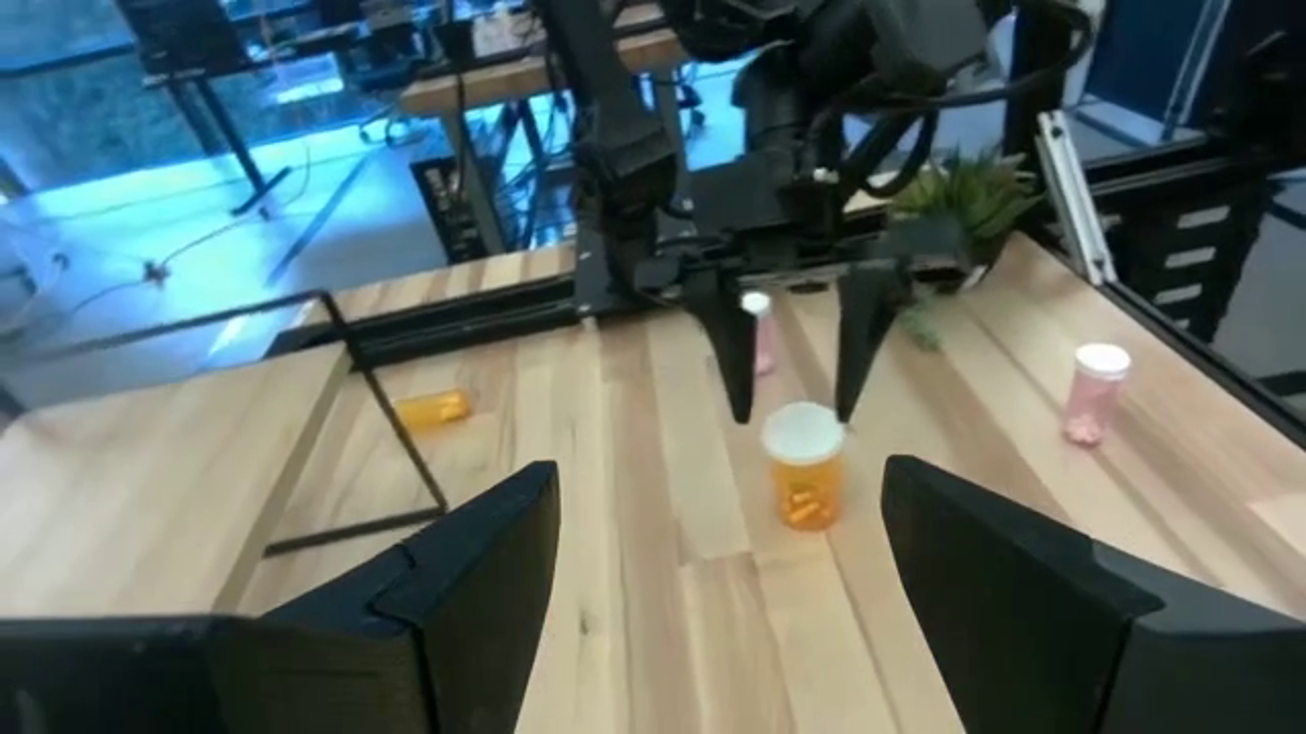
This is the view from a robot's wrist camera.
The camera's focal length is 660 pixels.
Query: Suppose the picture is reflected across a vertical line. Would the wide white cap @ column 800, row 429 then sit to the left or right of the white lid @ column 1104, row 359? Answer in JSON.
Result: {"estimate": "right"}
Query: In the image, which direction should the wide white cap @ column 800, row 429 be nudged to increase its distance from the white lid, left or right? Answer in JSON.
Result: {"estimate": "left"}
